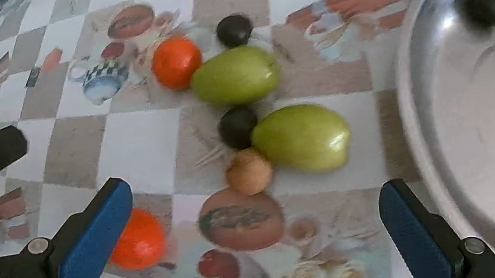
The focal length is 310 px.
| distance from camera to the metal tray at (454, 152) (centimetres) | 15.7 |
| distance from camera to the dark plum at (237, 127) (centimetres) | 17.8 |
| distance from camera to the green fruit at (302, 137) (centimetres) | 15.3 |
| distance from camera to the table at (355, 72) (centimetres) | 19.7 |
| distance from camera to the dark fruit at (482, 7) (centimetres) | 17.7 |
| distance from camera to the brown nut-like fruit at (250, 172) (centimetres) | 16.2 |
